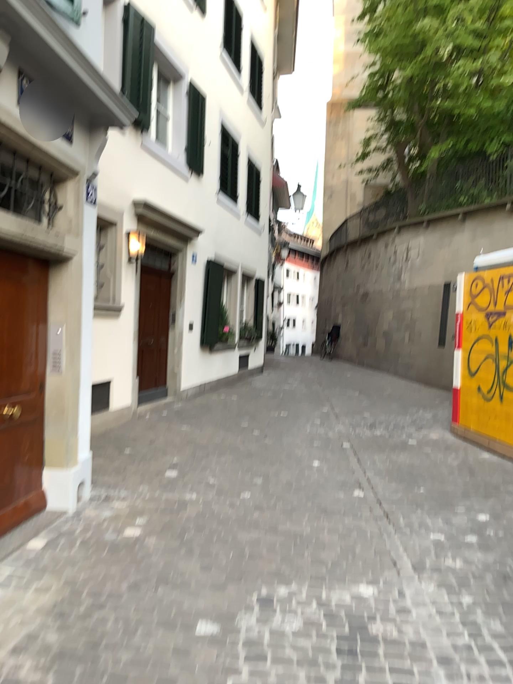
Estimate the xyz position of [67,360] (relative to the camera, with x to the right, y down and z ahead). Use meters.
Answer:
(-1.39, 0.15, 4.16)

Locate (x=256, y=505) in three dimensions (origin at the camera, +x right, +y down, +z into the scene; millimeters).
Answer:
(-9, 1318, 4562)

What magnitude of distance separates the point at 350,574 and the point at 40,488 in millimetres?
2239

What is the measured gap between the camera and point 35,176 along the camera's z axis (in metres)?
3.72

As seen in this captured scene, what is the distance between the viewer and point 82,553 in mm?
3498

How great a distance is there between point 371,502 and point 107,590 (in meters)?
2.45

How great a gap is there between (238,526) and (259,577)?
2.55 feet

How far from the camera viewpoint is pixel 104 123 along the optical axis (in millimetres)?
4230

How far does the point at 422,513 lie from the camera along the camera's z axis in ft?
14.9

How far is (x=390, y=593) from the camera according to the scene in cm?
322

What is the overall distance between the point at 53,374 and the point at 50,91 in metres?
1.90

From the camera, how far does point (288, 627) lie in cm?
281

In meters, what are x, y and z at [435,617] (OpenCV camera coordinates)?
(0.93, 1.45, 2.98)

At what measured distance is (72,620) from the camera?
109 inches

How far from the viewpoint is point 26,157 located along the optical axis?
3.62 metres

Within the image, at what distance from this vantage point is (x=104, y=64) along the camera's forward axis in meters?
4.94

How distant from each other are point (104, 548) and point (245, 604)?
1076 mm
